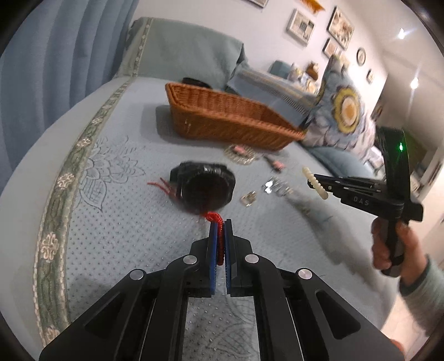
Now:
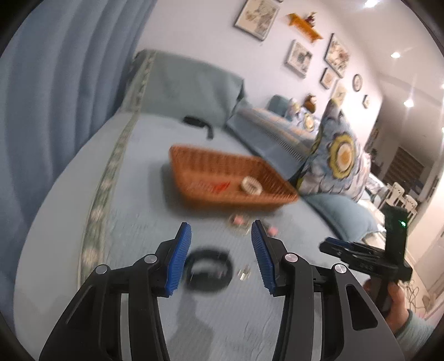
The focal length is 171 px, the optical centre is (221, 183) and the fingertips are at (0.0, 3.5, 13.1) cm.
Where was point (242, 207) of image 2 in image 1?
[242, 139]
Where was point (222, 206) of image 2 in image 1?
[221, 136]
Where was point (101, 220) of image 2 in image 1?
[86, 146]
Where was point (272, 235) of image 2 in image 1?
[278, 167]
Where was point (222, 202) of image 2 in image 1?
[221, 120]
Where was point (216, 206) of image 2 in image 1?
[214, 135]
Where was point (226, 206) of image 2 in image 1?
[225, 136]
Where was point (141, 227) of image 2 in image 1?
[129, 149]
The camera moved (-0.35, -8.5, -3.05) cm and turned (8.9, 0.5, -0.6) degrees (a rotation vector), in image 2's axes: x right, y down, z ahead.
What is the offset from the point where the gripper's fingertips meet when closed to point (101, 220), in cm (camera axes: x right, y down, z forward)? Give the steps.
Match in image 1: (86, 146)
Lens distortion: too large to triangulate
Depth by eye ~ 22.0 cm
Right of the camera ~ -19.4 cm
Down from the camera ~ 5.9 cm
From the fingertips = (right, down, depth) - fingertips = (-19.4, 5.9, 22.0) - (0.0, 3.5, 13.1) = (-19.4, 2.4, 8.9) cm
Would the fingertips close on that exact spot? no
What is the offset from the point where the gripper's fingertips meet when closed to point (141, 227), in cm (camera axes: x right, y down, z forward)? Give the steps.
Match in image 1: (129, 149)
Lens distortion: too large to triangulate
Depth by eye ~ 24.3 cm
Right of the camera ~ -12.8 cm
Down from the camera ~ 7.0 cm
From the fingertips = (right, down, depth) - fingertips = (-12.8, 7.0, 24.3) - (0.0, 3.5, 13.1) = (-12.8, 3.5, 11.2) cm
Would the fingertips close on that exact spot? no
